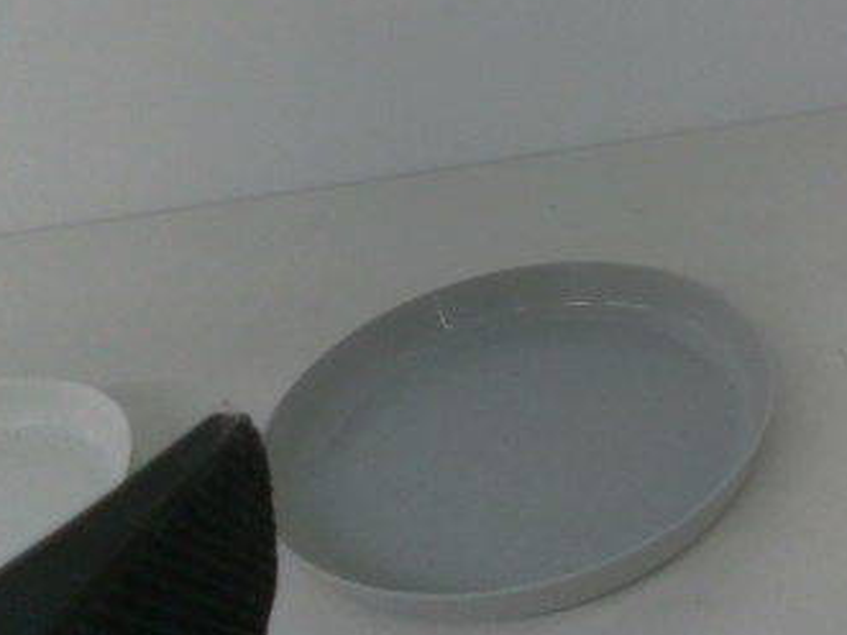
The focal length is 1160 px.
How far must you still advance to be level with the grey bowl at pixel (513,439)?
Roughly 10.3 in.
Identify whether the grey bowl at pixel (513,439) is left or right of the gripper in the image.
Looks like left.
